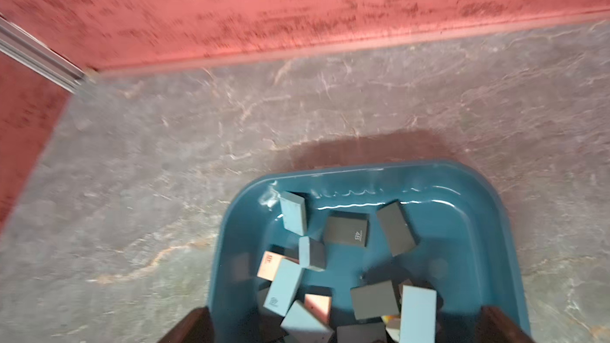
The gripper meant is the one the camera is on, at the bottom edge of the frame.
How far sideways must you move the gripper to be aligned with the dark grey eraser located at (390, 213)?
right: 1.8 in

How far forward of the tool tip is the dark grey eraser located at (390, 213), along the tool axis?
7.0 in

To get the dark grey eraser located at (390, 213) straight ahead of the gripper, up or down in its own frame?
down

